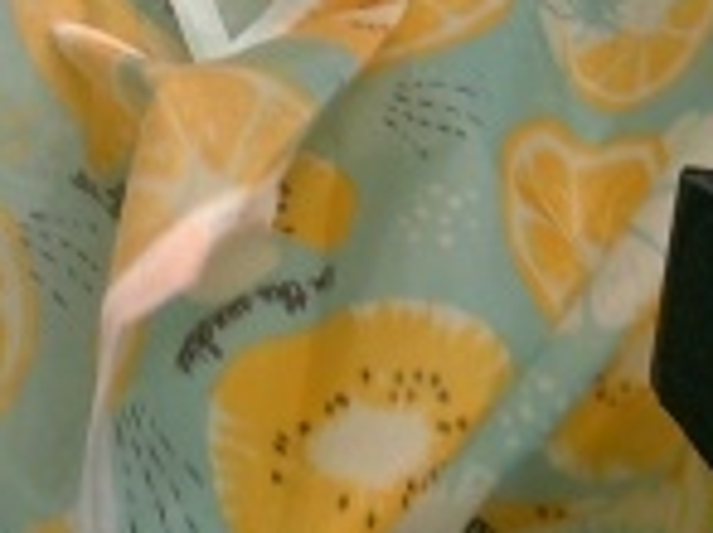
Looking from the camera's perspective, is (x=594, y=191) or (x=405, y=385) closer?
(x=405, y=385)

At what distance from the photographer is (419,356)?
0.461ft

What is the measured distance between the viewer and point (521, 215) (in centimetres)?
15.8

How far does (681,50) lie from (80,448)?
121 millimetres

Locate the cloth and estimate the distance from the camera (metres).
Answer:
(448, 196), 0.155 metres

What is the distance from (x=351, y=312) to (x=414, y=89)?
41mm

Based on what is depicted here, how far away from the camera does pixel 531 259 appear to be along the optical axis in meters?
0.154

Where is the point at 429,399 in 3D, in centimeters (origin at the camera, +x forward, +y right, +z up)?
(13.7, 0.9, -1.7)

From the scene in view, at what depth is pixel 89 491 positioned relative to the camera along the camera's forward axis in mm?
118

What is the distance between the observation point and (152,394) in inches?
5.11

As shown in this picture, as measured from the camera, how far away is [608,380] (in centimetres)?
15.0

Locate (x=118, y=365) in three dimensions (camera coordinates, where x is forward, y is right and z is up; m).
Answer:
(0.129, -0.030, -0.012)

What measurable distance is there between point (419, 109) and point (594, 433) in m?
0.054

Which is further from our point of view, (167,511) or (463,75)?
(463,75)

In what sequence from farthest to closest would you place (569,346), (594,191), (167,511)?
(594,191)
(569,346)
(167,511)

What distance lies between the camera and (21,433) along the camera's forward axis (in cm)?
14.1

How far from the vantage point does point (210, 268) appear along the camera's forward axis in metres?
0.146
